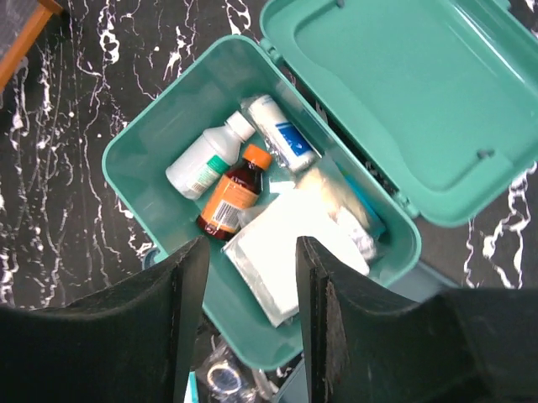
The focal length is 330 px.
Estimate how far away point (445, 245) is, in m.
0.331
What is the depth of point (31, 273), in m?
0.417
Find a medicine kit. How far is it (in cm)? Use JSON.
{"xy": [424, 83], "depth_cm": 26.2}
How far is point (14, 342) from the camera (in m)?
0.039
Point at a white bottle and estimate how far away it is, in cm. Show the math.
Position in the image: (213, 153)
Opposite edges: (177, 189), (246, 120)
Size in pixels = √((246 − 177)² + (189 − 120)²) = 98 px
Actual size ≈ 9.7 cm
Depth = focal length × actual size ÷ size in pixels = 330 × 9.7 ÷ 98 = 32.7 cm
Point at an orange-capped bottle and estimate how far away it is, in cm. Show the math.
Position in the image: (238, 191)
Opposite edges: (211, 235), (262, 149)
Size in pixels = √((262 − 211)² + (235 − 149)²) = 100 px
Actual size ≈ 9.9 cm
Depth = focal length × actual size ÷ size in pixels = 330 × 9.9 ÷ 100 = 32.7 cm
